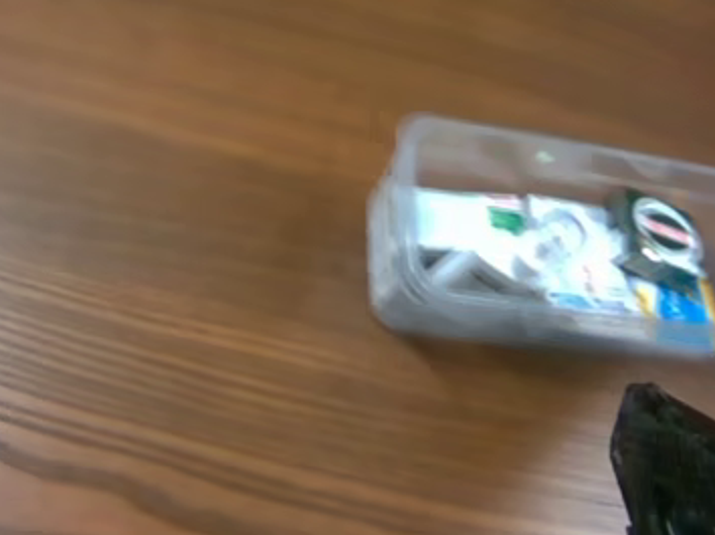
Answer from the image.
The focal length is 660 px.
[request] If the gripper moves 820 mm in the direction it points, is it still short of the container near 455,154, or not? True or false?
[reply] False
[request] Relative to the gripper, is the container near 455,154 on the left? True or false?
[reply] False
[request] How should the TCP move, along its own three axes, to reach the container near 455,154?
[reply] Right by 110 mm; down by 118 mm; forward by 370 mm
